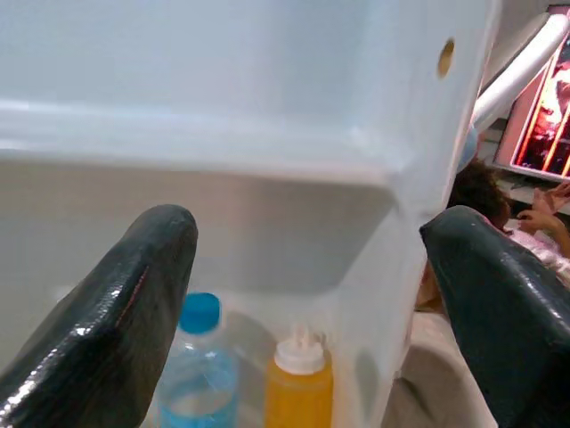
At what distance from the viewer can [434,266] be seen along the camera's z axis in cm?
9.6

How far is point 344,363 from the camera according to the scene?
0.255 meters

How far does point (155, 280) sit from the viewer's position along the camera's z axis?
0.069 metres

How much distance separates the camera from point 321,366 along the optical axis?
0.252 meters

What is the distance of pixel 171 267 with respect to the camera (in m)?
0.076

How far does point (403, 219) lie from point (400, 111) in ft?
0.180

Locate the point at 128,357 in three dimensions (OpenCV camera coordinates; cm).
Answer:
(-2.6, 2.5, 6.1)

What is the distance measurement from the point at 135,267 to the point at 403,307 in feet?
0.515

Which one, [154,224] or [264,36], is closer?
[154,224]

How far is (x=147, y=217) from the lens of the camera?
8.5cm

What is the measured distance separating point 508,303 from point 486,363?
0.016 m

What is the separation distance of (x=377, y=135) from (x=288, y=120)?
0.051m

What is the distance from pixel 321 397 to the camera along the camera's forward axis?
0.248m

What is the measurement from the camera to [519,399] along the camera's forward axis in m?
0.066

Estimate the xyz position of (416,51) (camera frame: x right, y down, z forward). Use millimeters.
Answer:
(63, -74, 166)

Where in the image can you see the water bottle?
(200, 383)

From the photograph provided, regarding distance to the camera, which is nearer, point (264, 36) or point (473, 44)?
point (473, 44)

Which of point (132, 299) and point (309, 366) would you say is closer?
point (132, 299)
